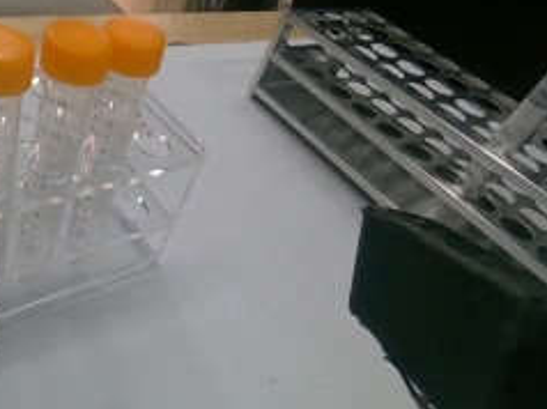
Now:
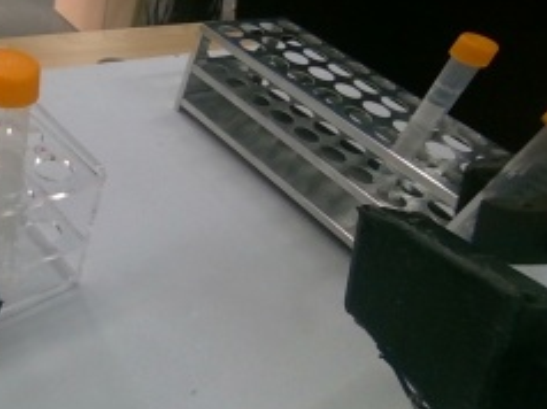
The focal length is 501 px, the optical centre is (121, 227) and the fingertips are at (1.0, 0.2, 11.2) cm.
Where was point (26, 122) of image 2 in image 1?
[140, 95]
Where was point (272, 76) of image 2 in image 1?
[359, 67]
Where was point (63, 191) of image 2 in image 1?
[160, 168]
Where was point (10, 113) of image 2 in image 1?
[129, 83]
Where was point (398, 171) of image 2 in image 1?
[491, 172]
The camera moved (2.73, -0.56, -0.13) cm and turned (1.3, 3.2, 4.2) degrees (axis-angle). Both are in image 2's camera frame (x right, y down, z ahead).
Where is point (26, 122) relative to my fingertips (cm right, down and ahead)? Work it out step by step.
Same point in image 1: (140, 95)
Lens distortion: small
Corrected for the turn = (140, 95) rotated by (-1.3, -3.2, -4.2) degrees = (103, 107)
Shift in x = 103 - 26 = 77 px
Pixels from centre = 103 - 121 = -18 px
Depth = (focal length * move right - pixels from centre * move ahead) / shift = (501 * 2.73 - (-18) * (-0.13)) / 77 = (1367.73 - 2.34) / 77 = 1365.39 / 77 = 17.7 cm
Right of the camera = (x - centre x) * depth / focal length = (26 - 121) * 17.7 / 501 = -3.4 cm
Down from the camera = (y - centre y) * depth / focal length = (122 - 227) * 17.7 / 501 = -3.7 cm
Offset = (right, down, depth) - fingertips = (-3.4, -3.7, 17.7) - (1.0, 0.2, 11.2) = (-4.4, -3.9, 6.5) cm
Between the fingers? no
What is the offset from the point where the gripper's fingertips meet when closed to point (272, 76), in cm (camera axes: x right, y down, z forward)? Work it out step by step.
Same point in image 1: (359, 67)
Lens distortion: small
Corrected for the turn = (359, 67) rotated by (-1.3, -3.2, -4.2) degrees = (313, 68)
Shift in x = 313 - 272 = 41 px
Pixels from centre = 313 - 121 = 192 px
Depth = (focal length * move right - pixels from centre * move ahead) / shift = (501 * 2.73 - 192 * (-0.13)) / 41 = (1367.73 - (-24.96)) / 41 = 1392.69 / 41 = 34.0 cm
Right of the camera = (x - centre x) * depth / focal length = (272 - 121) * 34.0 / 501 = 10.2 cm
Down from the camera = (y - centre y) * depth / focal length = (76 - 227) * 34.0 / 501 = -10.2 cm
Offset = (right, down, depth) - fingertips = (10.2, -10.2, 34.0) - (1.0, 0.2, 11.2) = (9.2, -10.4, 22.8) cm
Between the fingers? no
